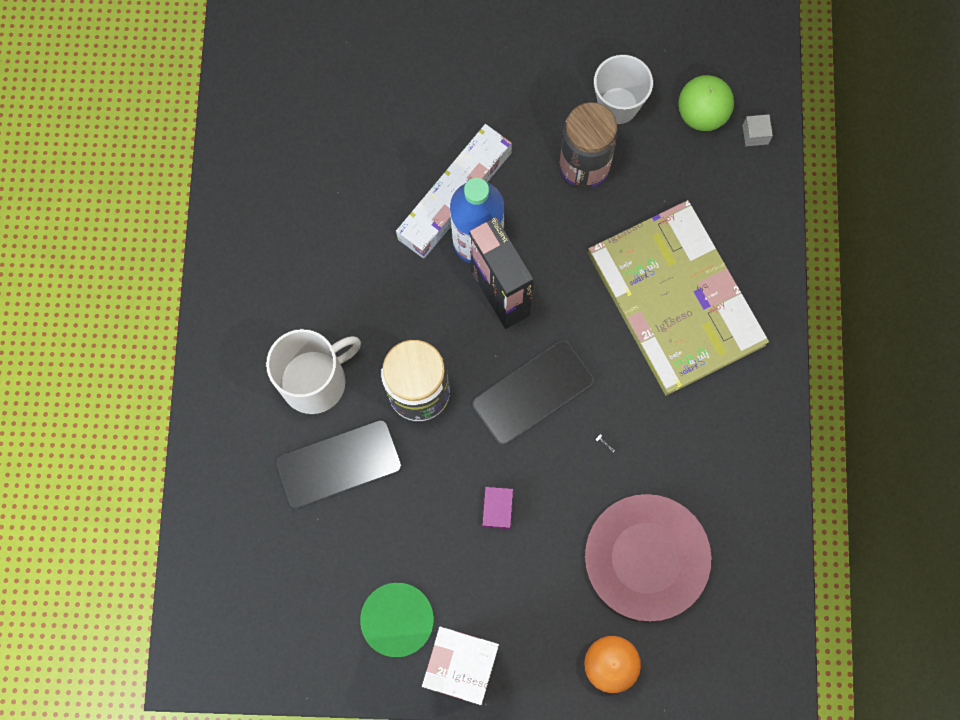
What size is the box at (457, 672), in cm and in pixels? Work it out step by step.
True span: about 6.9 cm
Endpoints: (451, 695), (469, 636)
Span in the image = sqrt((469 - 451)^2 + (695 - 636)^2) = 62 px
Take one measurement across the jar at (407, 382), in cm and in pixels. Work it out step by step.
True span: about 7.8 cm
Endpoints: (386, 390), (446, 370)
Span in the image = sqrt((446 - 386)^2 + (390 - 370)^2) = 63 px
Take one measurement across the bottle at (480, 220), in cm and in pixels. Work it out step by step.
True span: about 6.6 cm
Endpoints: (451, 220), (503, 220)
Span in the image = 503 - 451 = 52 px
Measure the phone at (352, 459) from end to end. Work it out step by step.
True span: about 15.5 cm
Endpoints: (283, 484), (394, 444)
Span in the image = sqrt((394 - 283)^2 + (484 - 444)^2) = 118 px
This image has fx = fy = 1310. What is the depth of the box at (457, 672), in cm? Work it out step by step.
Depth = focal length * true span / span in the image = 1310 * 6.9 / 62 = 145.8 cm
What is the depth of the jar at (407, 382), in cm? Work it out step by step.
Depth = focal length * true span / span in the image = 1310 * 7.8 / 63 = 162.2 cm
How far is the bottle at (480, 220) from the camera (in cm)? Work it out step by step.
Depth = focal length * true span / span in the image = 1310 * 6.6 / 52 = 166.3 cm
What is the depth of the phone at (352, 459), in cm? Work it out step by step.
Depth = focal length * true span / span in the image = 1310 * 15.5 / 118 = 172.1 cm
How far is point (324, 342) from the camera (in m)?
1.672
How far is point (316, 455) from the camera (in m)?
1.728
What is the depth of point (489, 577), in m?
1.697
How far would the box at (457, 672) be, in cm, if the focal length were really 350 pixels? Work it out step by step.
Depth = focal length * true span / span in the image = 350 * 6.9 / 62 = 39.0 cm
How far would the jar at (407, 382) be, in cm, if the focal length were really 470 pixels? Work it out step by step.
Depth = focal length * true span / span in the image = 470 * 7.8 / 63 = 58.2 cm
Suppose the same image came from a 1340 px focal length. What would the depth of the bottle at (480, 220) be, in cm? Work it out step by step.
Depth = focal length * true span / span in the image = 1340 * 6.6 / 52 = 170.1 cm
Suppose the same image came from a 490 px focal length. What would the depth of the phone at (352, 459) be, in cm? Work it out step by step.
Depth = focal length * true span / span in the image = 490 * 15.5 / 118 = 64.4 cm
